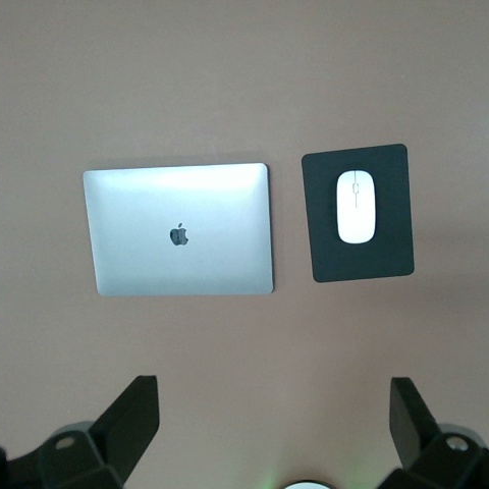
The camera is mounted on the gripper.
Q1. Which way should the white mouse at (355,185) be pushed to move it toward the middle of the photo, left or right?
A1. left

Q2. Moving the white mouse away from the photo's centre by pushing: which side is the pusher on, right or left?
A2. left

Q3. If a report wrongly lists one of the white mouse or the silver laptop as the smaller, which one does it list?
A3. the silver laptop

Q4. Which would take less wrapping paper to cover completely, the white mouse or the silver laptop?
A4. the white mouse

